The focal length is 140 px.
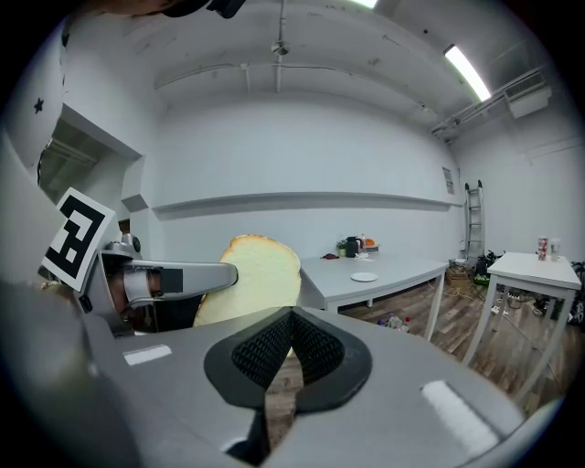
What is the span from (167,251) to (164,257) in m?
0.085

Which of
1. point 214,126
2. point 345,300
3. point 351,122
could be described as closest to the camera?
point 345,300

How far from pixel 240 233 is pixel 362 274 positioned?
1231mm

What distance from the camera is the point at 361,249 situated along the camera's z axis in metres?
1.378

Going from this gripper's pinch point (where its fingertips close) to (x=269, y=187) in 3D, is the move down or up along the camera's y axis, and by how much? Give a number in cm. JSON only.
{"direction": "up", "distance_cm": 53.0}

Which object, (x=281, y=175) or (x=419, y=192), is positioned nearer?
(x=281, y=175)

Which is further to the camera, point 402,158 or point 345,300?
point 402,158

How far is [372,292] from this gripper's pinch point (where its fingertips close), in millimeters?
658

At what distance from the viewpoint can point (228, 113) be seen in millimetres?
1311

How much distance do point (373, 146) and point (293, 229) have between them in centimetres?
156.5

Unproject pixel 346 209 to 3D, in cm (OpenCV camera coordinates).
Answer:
(65.1, -30.0, 160.3)

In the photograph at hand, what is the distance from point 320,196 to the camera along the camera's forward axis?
1.565 m

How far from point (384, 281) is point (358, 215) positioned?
3.770 ft

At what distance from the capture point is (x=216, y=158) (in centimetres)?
130.7

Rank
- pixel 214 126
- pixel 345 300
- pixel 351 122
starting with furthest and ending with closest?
pixel 351 122
pixel 214 126
pixel 345 300

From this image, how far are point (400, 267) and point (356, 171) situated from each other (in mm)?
1192

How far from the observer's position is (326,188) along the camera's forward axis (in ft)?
4.679

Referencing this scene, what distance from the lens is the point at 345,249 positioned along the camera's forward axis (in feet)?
4.664

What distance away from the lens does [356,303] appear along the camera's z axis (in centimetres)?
166.4

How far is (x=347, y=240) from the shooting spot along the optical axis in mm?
1400

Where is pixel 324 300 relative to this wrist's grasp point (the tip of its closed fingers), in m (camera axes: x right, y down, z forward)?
(0.145, 0.244, 0.473)

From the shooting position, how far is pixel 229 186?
1.320 metres

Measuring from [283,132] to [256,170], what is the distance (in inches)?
23.29

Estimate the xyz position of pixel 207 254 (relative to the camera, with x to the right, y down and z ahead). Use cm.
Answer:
(-97.9, 22.9, 141.1)

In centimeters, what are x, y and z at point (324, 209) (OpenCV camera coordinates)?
(36.8, -28.7, 157.0)

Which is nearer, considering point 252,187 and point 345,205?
point 252,187

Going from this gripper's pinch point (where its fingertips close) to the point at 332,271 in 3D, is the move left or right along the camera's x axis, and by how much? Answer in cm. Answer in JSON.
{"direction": "right", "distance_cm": 28.2}
